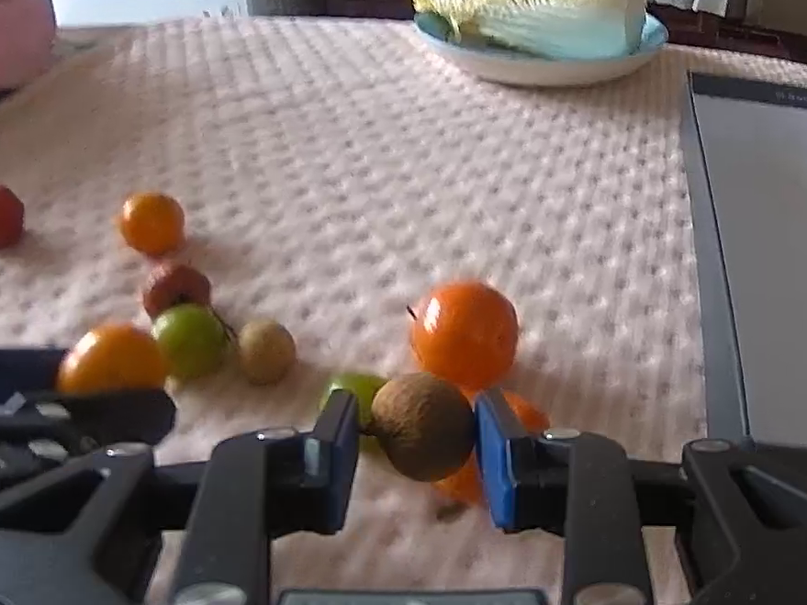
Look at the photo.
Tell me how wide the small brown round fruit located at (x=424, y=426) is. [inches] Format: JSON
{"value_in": 0.8}

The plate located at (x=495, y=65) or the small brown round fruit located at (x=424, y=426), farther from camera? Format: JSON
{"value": "plate"}

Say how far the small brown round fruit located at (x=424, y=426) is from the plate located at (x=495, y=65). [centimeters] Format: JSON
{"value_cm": 37.5}

